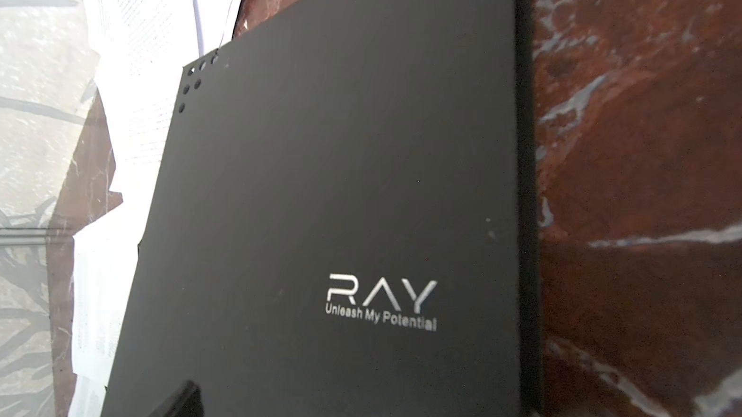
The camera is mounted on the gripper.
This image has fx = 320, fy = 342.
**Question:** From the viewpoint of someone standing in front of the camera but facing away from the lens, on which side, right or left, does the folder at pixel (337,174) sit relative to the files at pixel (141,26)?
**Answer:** right

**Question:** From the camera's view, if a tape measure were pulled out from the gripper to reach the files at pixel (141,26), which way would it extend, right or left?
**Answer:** left

